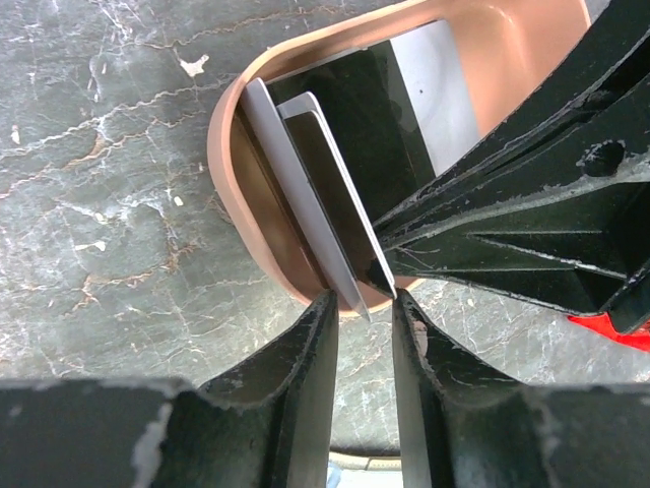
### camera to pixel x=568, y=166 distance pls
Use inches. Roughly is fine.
4 inches.

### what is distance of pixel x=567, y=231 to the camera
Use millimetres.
123 millimetres.

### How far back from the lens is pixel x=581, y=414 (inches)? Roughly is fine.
1 inch.

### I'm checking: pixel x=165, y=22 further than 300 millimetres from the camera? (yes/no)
No.

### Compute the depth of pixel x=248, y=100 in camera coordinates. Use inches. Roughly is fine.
5 inches.

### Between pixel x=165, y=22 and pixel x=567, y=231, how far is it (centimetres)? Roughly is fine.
16 centimetres.

